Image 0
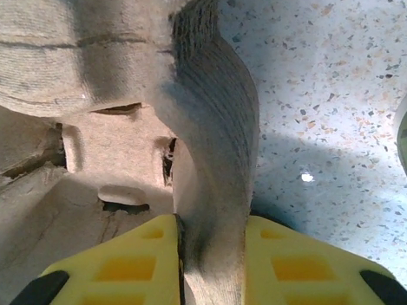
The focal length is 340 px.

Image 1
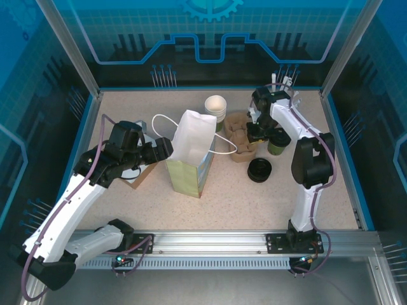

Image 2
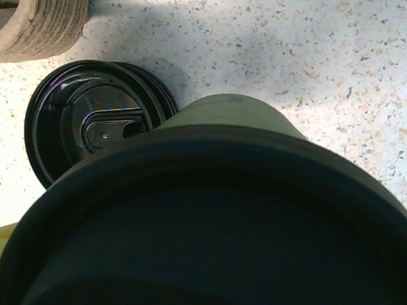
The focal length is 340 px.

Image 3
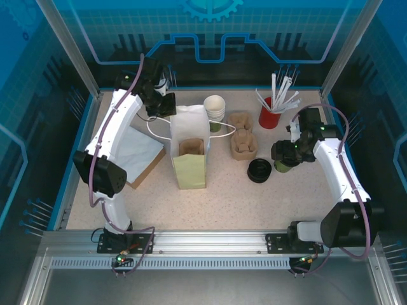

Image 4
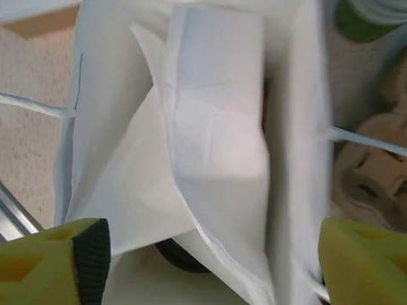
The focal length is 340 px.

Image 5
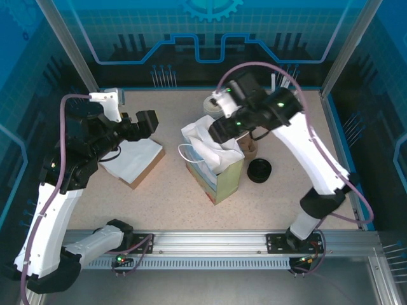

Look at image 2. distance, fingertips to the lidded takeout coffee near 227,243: 4.1 cm
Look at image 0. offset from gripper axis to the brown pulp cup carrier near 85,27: left: 2.6 cm, up: 5.7 cm
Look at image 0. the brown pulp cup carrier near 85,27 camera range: 6.9 cm
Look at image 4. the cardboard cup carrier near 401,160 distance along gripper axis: 22.1 cm
